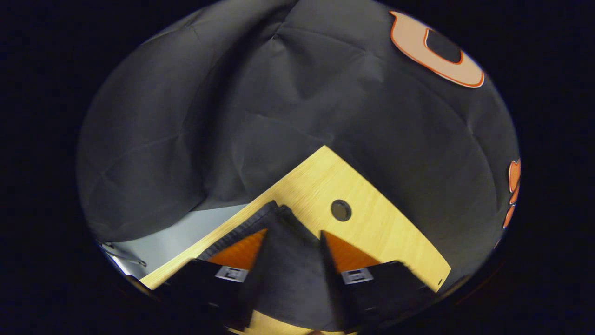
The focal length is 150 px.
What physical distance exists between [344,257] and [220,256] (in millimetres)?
91

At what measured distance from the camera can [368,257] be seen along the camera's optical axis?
3.19 inches

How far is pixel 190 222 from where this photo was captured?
76.5 cm

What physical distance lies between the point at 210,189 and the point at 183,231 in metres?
0.481

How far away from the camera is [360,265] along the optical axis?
0.237 feet

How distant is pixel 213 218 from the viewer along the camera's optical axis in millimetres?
849

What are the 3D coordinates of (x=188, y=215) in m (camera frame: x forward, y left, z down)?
(0.786, 0.744, 0.345)

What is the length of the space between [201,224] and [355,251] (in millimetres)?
1039

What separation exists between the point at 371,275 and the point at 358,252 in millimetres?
37

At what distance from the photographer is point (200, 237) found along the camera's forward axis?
74.3cm

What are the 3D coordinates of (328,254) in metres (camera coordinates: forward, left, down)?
(0.098, -0.025, 0.074)

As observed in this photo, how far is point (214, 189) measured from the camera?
0.686 metres

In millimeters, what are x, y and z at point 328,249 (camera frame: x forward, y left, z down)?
(105, -26, 72)

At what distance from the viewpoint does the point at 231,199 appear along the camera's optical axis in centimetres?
83.4

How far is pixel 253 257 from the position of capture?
8.9 cm

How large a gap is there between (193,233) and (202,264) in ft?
3.329

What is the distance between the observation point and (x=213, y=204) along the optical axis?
0.808 meters
